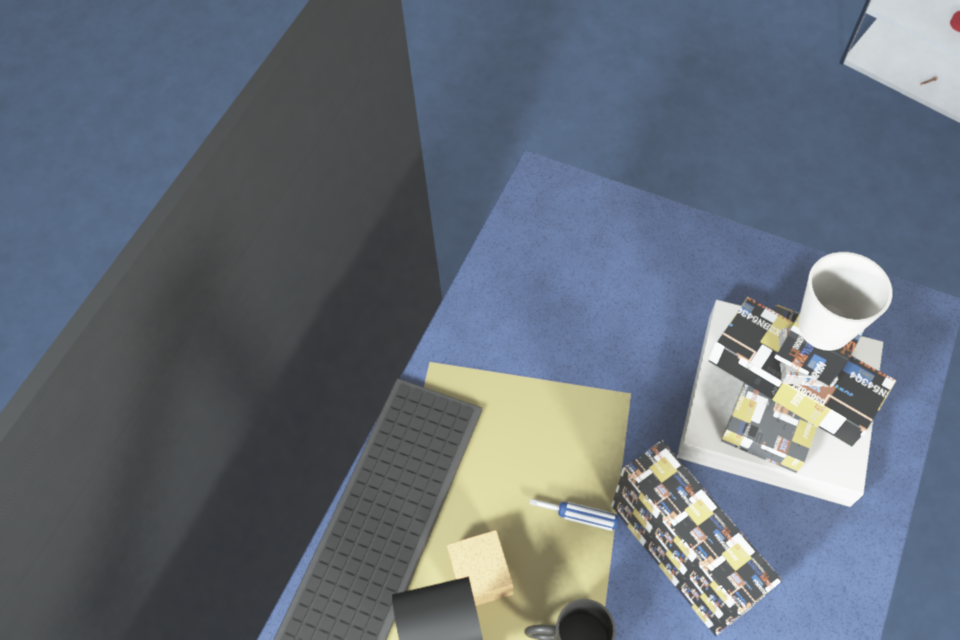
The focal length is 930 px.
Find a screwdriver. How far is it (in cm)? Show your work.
Position in the image: (582, 514)
Edges: (530, 501), (617, 522)
Apparent span = sqrt((617 - 530)^2 + (522 - 501)^2) = 89 px
Real span: about 11.6 cm
Depth = focal length * real span / apparent span = 930 * 11.6 / 89 = 121.2 cm
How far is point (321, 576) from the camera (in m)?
1.182
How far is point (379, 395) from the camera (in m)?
1.967
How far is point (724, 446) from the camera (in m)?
1.210
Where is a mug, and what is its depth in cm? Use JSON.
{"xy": [577, 623], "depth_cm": 115.7}
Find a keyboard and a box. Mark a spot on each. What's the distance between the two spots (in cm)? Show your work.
Keyboard: at (382, 518), depth: about 121.8 cm
Box: at (482, 566), depth: about 114.5 cm
Difference in the image plane: about 13.8 cm
Depth difference = 121.8 - 114.5 = 7.3 cm
Distance = sqrt(difference in the image plane^2 + depth difference^2) = sqrt(13.8^2 + 7.3^2) = 15.6 cm
